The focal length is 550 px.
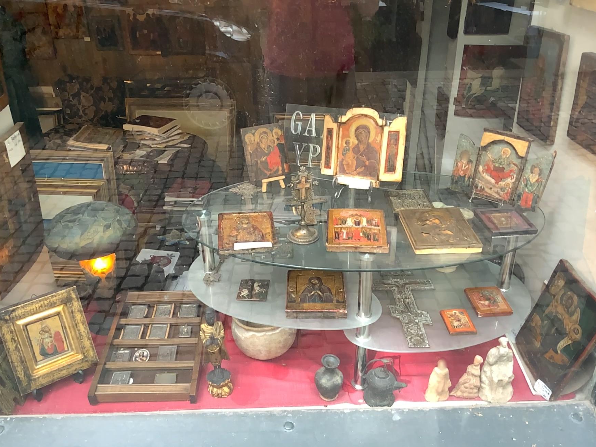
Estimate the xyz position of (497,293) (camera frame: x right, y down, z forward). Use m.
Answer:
(0.52, 0.18, 1.43)

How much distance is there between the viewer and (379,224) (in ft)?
4.18

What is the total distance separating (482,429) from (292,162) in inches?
29.4

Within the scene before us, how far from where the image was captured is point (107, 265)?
1.42 m

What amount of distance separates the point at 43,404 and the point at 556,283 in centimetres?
131

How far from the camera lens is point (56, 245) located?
1.44m

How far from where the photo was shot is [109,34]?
0.89 metres

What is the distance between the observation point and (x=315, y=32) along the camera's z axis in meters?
0.89

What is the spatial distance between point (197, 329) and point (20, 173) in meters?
0.63

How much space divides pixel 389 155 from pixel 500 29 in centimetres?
28

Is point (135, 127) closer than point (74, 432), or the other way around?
point (135, 127)

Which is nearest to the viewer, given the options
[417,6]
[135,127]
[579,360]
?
[417,6]

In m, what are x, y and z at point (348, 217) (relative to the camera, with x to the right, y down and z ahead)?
(0.12, -0.02, 1.29)

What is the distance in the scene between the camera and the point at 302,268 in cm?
122

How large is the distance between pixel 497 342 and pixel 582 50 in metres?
0.73

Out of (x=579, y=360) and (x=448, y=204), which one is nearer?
(x=448, y=204)

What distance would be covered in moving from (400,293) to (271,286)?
0.35 metres

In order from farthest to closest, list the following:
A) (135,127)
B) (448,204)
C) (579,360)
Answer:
(579,360)
(448,204)
(135,127)

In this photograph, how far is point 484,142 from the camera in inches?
52.7

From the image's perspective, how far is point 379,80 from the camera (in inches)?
36.9

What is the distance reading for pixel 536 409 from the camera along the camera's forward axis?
4.22 ft

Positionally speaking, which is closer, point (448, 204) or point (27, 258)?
point (448, 204)

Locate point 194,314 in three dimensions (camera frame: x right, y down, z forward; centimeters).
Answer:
(-30, 27, 160)
